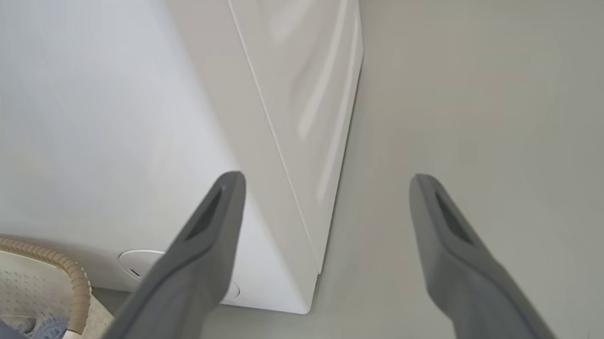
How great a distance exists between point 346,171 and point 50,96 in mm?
351

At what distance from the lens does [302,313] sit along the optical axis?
383 millimetres

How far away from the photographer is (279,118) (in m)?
0.281

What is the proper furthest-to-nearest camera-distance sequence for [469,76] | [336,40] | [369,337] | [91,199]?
[469,76] > [336,40] > [369,337] > [91,199]

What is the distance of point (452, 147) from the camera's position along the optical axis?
497mm

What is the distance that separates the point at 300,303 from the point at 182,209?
147 millimetres

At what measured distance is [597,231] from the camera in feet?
1.299

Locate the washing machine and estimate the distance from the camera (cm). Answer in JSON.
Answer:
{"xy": [111, 25], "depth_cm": 16.2}

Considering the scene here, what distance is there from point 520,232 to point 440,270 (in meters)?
0.379

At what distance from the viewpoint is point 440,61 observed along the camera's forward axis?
1.985ft

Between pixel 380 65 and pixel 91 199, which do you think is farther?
pixel 380 65

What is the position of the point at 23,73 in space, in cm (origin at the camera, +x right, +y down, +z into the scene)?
(-13.3, -4.6, 19.7)

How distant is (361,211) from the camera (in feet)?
1.529

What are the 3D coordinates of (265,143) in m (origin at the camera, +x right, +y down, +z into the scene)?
(-0.022, -0.016, 0.260)

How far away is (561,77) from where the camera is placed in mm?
532

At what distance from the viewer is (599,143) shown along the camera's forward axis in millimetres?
456

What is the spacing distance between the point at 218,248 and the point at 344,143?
429 millimetres

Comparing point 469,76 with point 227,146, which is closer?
point 227,146
